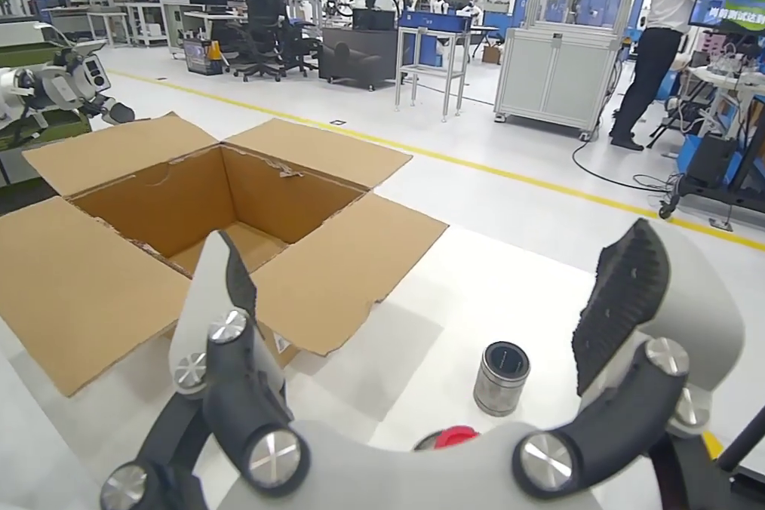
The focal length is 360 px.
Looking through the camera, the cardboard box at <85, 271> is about 12.6 inches away.
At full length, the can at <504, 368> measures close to 3.2 inches.
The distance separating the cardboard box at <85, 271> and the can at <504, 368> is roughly 16.6 inches.
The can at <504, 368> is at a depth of 15.3 inches.
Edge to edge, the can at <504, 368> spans 1.9 inches.
